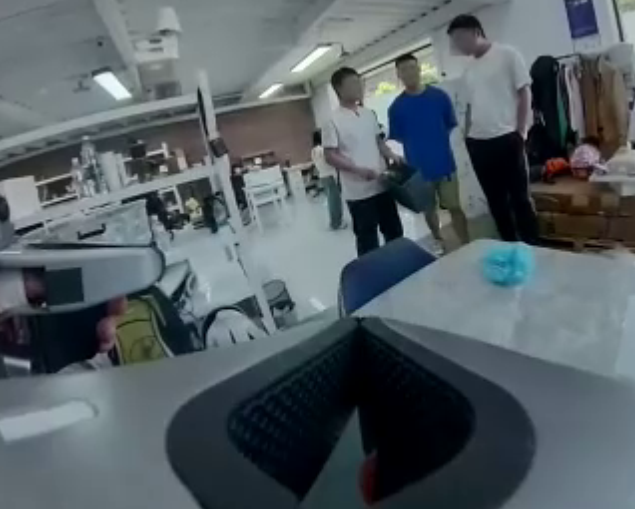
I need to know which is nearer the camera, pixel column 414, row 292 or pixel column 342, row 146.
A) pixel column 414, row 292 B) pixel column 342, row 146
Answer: A
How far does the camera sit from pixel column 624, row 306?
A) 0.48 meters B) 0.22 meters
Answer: A
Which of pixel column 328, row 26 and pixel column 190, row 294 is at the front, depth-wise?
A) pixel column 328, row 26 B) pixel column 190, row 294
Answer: B
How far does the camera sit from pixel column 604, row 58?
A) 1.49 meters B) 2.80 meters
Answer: A
